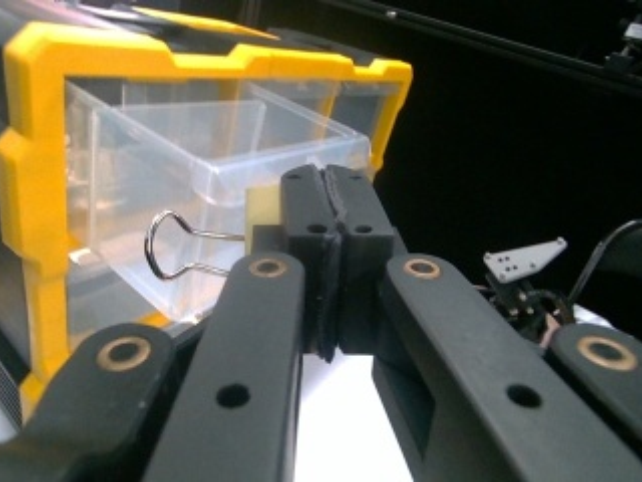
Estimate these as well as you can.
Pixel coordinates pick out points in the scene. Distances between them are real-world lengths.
[request] I'm wondering how far point (25, 65) is from point (3, 19). Tell me briefly.
[reply] The distance is about 38 mm.
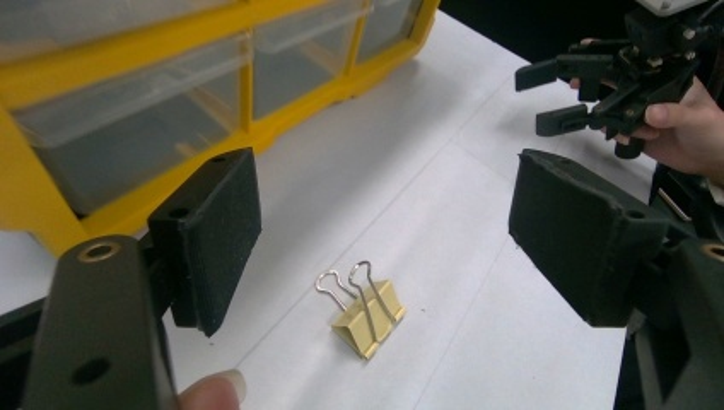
[request] I'm wondering how far point (350, 390) is from point (157, 43). Tell me briefly.
[reply] The distance is about 201 mm.
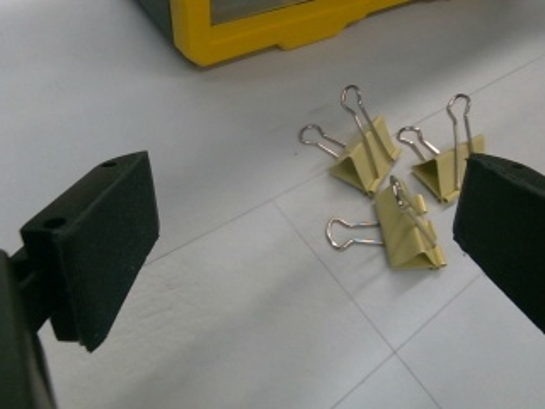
[request] I'm wondering how far point (368, 101) is from point (280, 283). Tell me briefly.
[reply] The distance is about 145 mm.
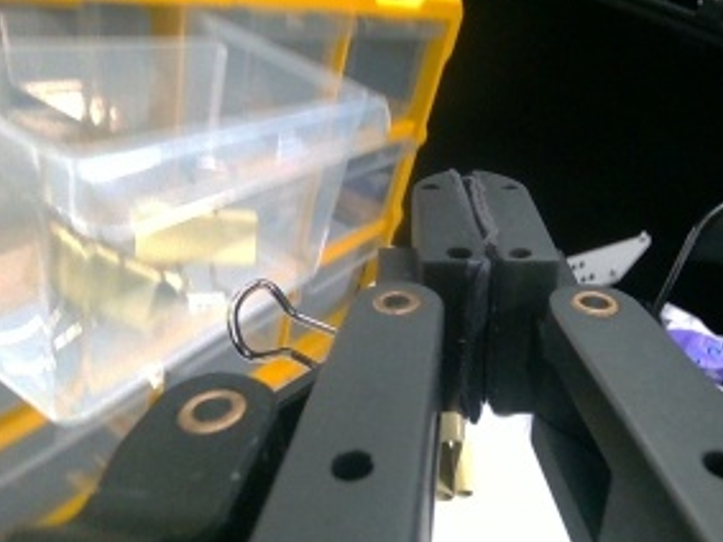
[request] I'm wondering how far point (481, 359) is from point (80, 300). Tell me briefly.
[reply] The distance is about 102 mm.
